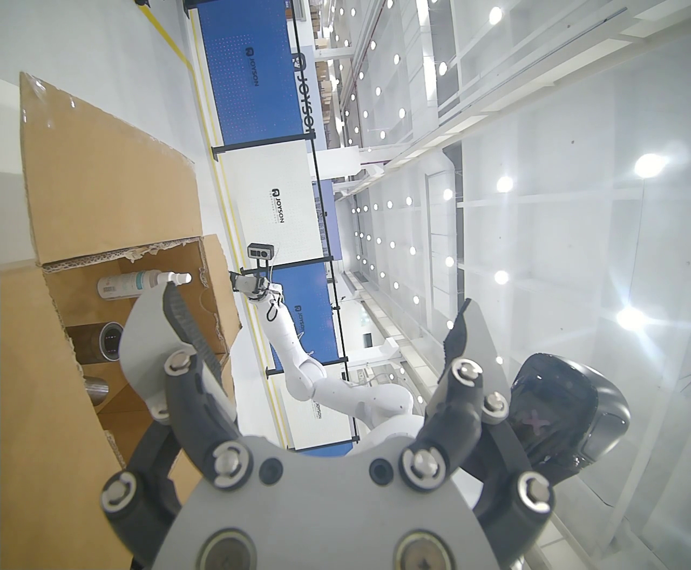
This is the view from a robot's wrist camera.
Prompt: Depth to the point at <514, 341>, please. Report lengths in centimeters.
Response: Roughly 441.5 centimeters from the viewpoint.

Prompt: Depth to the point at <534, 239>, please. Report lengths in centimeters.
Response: Roughly 379.1 centimeters from the viewpoint.

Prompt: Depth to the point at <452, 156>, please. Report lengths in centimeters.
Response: Roughly 514.9 centimeters from the viewpoint.

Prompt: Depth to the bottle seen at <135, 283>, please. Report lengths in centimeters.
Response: Roughly 38.3 centimeters from the viewpoint.

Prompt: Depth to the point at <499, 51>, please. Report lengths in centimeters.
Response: Roughly 343.5 centimeters from the viewpoint.

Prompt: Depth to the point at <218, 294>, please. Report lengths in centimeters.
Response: Roughly 47.5 centimeters from the viewpoint.

